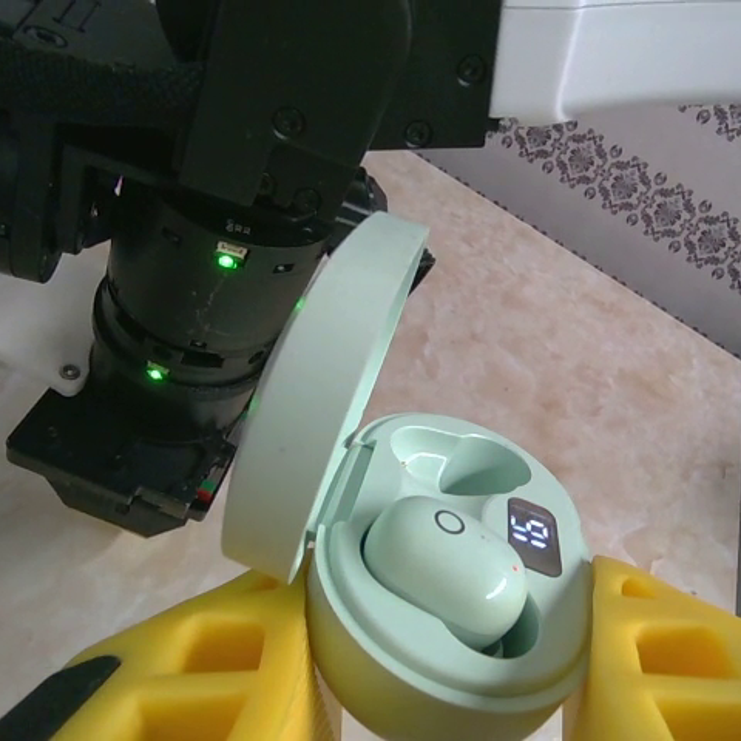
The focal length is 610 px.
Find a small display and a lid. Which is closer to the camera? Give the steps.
Small display: at (533, 537), depth ≈ 9.0 cm
Lid: at (326, 392), depth ≈ 6.9 cm
Depths: 6.9 < 9.0
Closer to the camera: lid
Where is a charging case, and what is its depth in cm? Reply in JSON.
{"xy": [426, 701], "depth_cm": 6.5}
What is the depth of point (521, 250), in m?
0.647
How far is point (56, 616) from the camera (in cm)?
25.0
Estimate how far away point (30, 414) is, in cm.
20.0
